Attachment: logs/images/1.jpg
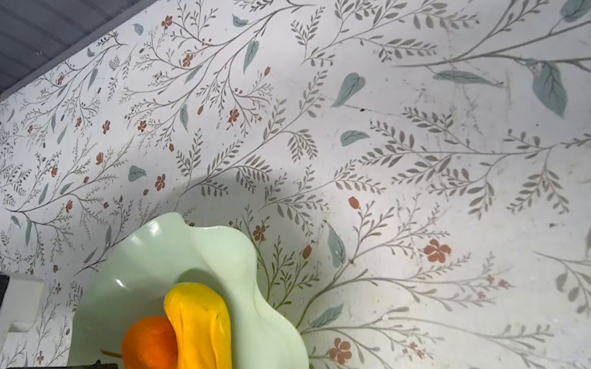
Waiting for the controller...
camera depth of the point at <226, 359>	27 cm
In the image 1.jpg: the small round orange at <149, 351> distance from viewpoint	28 cm
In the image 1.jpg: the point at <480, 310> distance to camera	22 cm
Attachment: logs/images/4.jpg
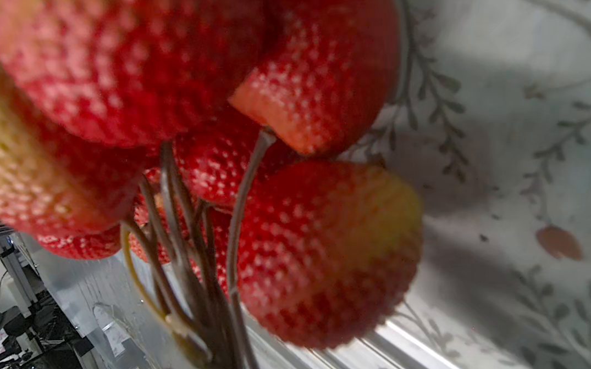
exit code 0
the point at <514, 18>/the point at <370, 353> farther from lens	The point at <370, 353>
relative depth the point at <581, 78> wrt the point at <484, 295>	-3 cm
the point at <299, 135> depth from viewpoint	7 cm
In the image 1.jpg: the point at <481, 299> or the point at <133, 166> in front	The point at <481, 299>
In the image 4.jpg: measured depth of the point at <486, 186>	9 cm
